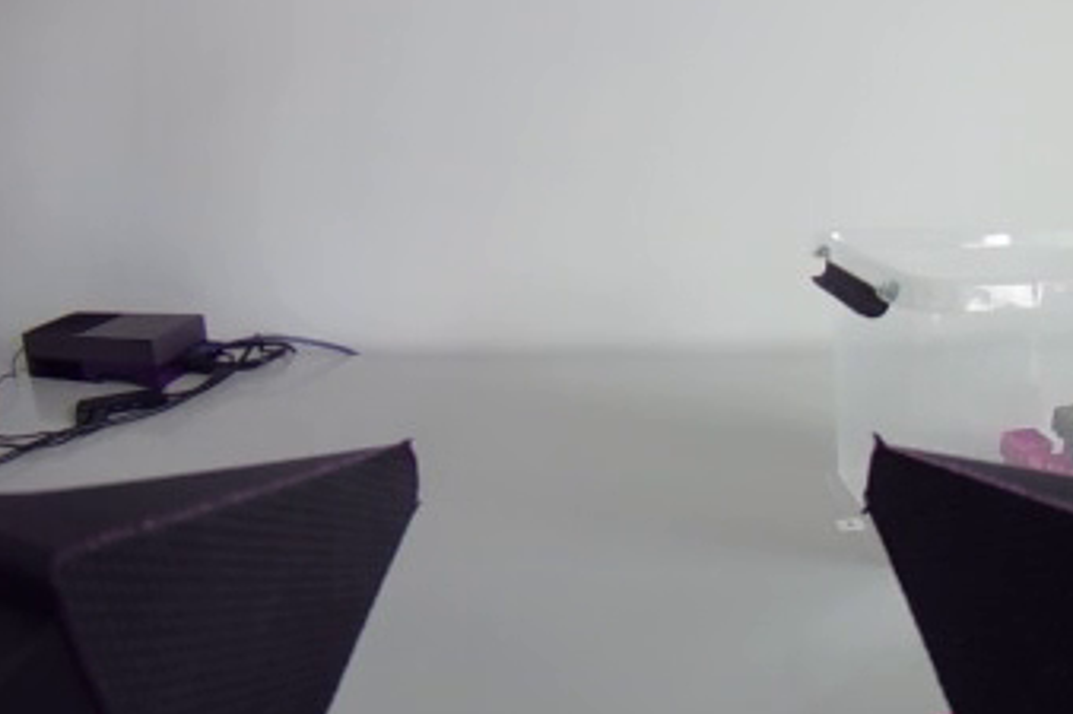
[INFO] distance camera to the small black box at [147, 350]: 25.6in
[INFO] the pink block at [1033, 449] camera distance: 14.6in
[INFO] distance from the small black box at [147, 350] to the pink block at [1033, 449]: 32.1in
